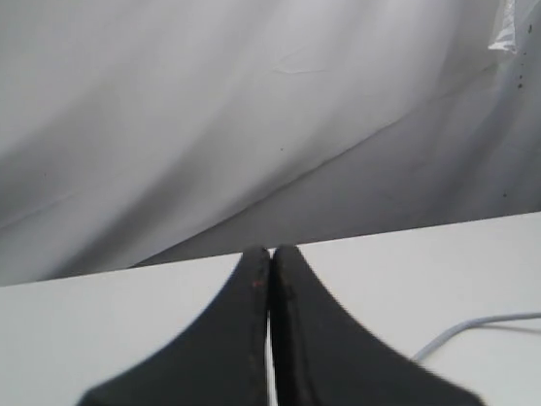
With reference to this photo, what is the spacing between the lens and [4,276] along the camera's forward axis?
0.922m

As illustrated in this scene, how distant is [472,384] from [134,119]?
26.09 inches

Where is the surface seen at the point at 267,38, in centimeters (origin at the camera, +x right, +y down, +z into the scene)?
(-0.5, -29.7, 84.8)

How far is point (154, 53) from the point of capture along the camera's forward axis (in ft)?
2.681

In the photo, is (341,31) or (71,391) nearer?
(71,391)

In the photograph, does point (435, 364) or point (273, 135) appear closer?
point (435, 364)

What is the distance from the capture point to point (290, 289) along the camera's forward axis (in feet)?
0.310

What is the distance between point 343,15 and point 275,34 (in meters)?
0.131

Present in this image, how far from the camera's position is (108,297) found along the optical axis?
64.9 cm

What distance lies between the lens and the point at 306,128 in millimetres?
931

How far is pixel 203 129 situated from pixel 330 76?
26.3cm

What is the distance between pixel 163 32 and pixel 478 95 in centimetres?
64.3

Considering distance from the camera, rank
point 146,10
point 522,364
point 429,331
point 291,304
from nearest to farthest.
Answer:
1. point 291,304
2. point 522,364
3. point 429,331
4. point 146,10

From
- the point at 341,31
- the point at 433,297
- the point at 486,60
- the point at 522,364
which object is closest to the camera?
the point at 522,364

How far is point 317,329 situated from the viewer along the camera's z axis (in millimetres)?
79

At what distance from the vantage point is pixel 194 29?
2.677 feet

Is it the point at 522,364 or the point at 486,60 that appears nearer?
the point at 522,364

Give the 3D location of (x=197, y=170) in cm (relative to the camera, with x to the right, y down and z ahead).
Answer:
(-14.0, -6.3, 91.5)

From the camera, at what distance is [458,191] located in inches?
42.16

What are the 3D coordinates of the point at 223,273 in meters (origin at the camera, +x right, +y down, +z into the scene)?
(-0.065, 0.098, 0.676)

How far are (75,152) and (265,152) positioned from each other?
349mm

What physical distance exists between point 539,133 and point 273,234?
2.048 feet

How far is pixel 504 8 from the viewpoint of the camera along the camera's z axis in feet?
2.958
